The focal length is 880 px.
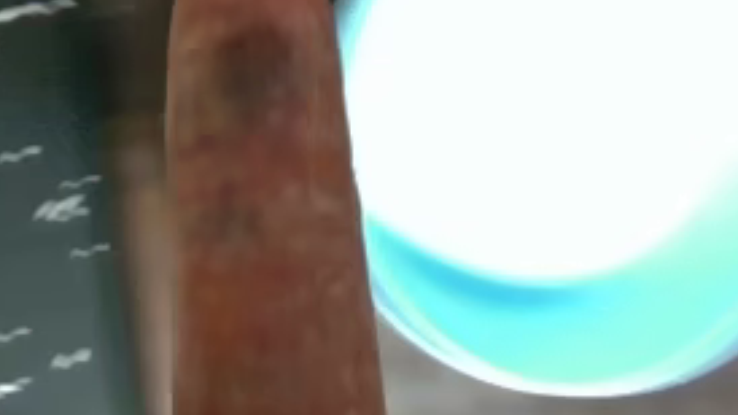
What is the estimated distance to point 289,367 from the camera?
8.0cm

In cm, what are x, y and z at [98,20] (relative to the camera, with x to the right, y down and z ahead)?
(-7.4, -5.1, 23.2)

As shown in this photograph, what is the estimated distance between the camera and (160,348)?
0.234 meters

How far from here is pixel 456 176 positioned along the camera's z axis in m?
0.246

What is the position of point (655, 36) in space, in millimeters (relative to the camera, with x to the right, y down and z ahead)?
(72, -44, 232)

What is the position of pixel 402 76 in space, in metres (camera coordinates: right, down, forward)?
(0.008, -0.035, 0.235)

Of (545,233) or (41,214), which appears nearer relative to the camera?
(41,214)

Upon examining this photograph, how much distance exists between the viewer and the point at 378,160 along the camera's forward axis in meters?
0.240

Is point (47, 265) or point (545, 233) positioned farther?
point (545, 233)

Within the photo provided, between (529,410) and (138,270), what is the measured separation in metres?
0.115

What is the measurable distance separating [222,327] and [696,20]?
0.182m

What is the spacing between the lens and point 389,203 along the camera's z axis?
0.242 m

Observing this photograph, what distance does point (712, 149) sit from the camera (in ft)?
0.787

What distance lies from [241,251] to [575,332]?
0.539ft

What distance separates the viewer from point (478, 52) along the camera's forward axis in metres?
0.238

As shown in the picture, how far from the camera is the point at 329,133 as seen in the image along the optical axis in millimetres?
91

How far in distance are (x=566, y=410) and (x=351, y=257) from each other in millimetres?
183

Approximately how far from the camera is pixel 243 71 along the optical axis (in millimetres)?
89

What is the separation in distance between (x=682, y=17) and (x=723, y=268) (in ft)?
0.210
